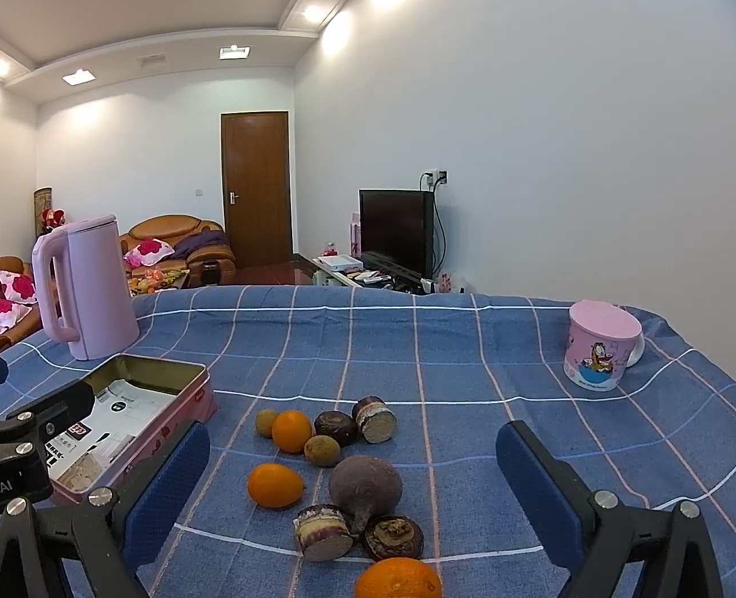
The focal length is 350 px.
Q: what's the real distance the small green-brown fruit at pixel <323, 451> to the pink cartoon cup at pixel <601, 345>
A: 32.4 centimetres
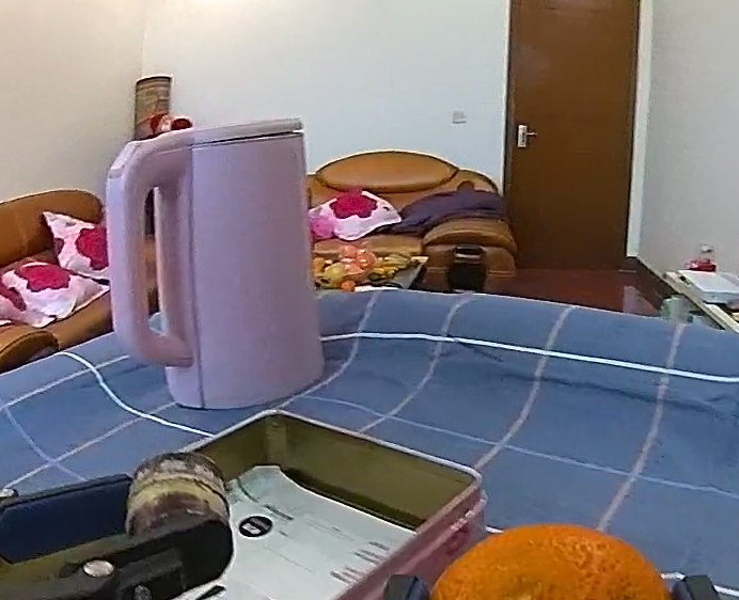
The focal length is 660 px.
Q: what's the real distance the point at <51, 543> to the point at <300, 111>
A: 440.7 centimetres
